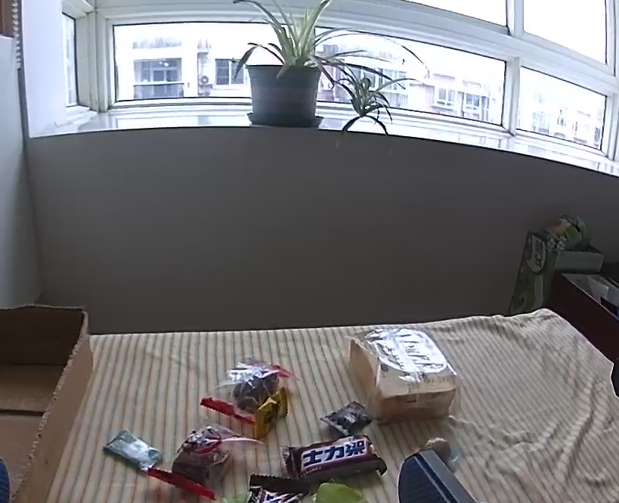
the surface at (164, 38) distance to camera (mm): 1422
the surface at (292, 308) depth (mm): 981
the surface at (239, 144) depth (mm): 845
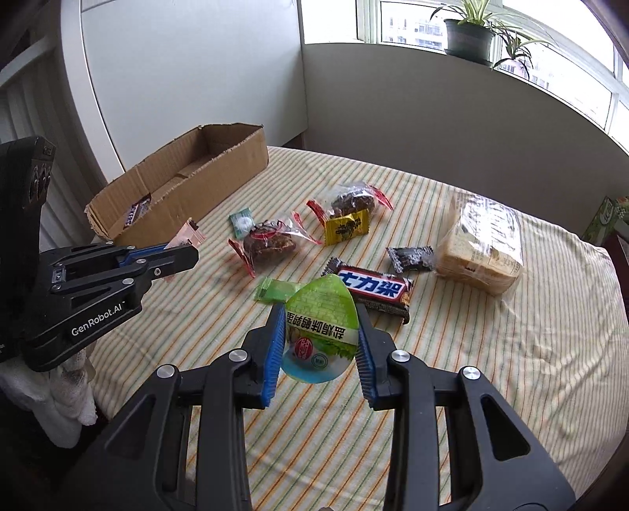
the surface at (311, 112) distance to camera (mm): 736
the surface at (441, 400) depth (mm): 61
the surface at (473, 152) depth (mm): 559
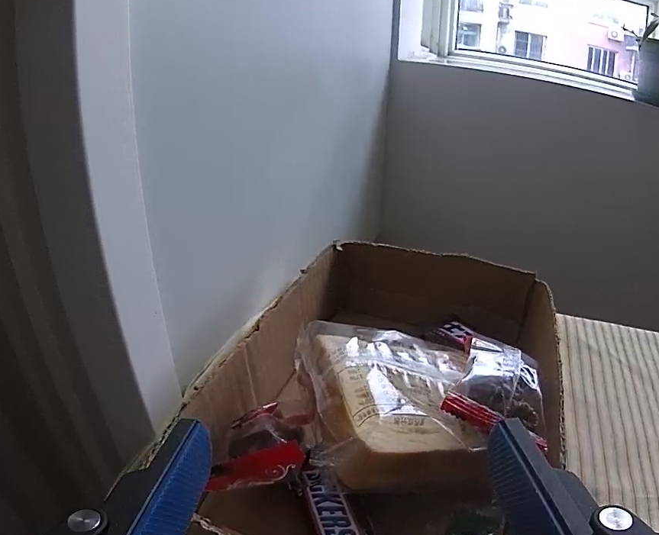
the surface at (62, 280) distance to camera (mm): 204
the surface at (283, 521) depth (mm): 205
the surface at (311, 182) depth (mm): 466
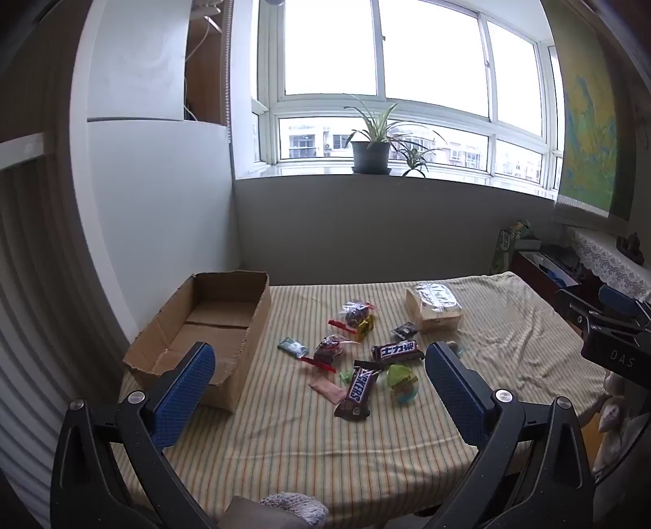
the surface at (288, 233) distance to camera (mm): 909
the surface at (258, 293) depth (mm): 469
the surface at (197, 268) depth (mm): 581
